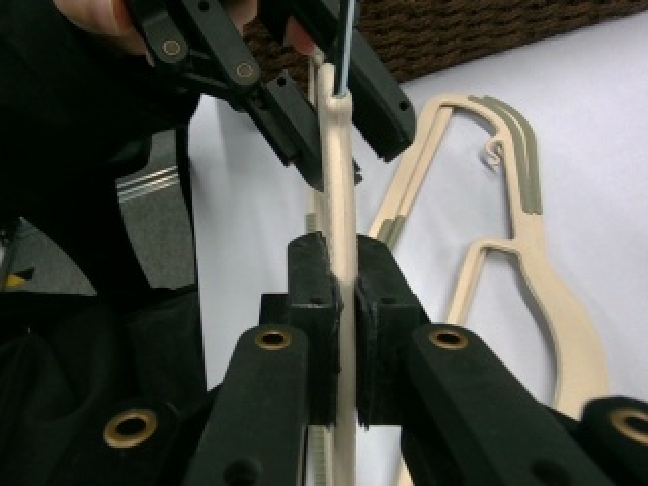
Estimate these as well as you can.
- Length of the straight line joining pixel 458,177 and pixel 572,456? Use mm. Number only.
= 265
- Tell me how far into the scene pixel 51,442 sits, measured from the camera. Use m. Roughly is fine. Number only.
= 0.24
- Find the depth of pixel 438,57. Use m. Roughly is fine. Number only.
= 0.36
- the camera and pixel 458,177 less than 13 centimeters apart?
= no
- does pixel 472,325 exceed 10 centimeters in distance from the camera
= yes
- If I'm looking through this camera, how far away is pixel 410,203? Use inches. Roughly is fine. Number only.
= 11
